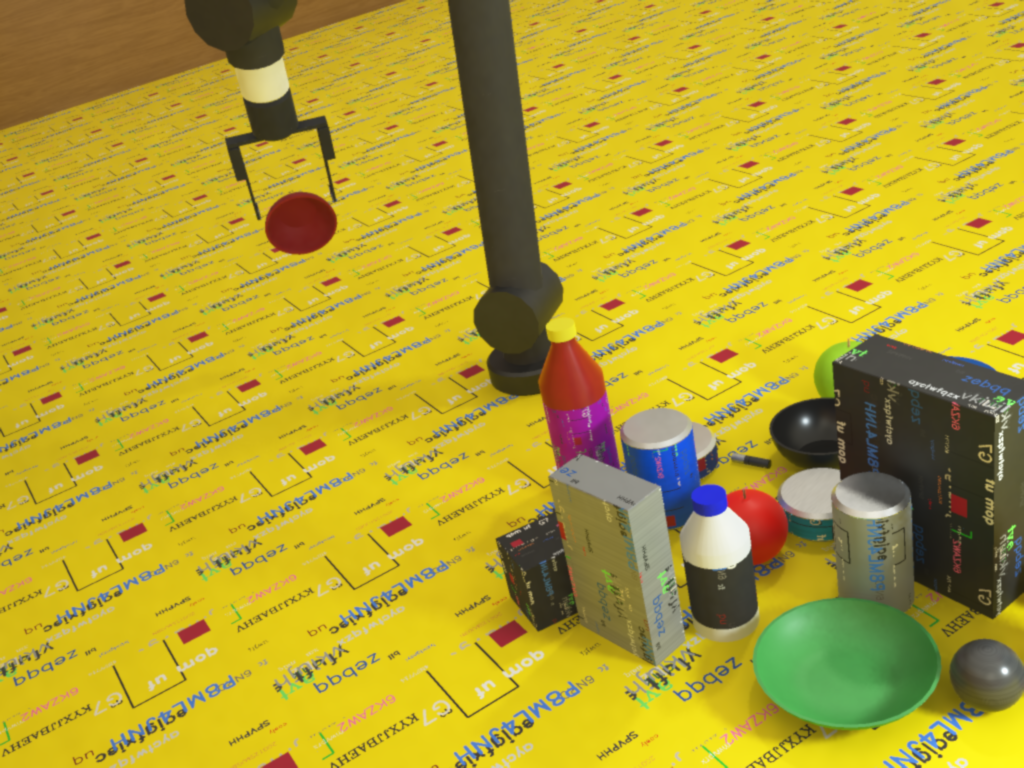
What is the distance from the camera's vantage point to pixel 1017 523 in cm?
97.3

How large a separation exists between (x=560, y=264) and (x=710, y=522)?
2.990ft

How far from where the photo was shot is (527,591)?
1.078 metres

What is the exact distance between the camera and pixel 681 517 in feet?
3.888

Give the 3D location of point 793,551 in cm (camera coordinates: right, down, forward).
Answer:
(27.7, 16.5, 112.9)

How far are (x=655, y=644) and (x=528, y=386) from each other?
1.742 ft

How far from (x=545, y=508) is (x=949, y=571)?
17.17 inches

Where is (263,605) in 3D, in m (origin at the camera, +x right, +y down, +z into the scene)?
(-0.265, 0.236, 1.223)

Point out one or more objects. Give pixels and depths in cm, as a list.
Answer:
- bottle [719,568]: 99.9 cm

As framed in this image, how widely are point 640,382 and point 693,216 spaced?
534mm

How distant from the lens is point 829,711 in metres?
0.943

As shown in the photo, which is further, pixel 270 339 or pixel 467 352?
pixel 270 339

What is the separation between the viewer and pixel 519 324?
145.1 centimetres

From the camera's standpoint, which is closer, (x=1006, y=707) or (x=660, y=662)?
(x=1006, y=707)

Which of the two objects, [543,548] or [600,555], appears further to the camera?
[543,548]

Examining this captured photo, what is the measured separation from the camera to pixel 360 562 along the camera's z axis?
1.255 meters

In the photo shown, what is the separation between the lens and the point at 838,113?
220.4 cm

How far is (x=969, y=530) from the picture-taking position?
974 millimetres
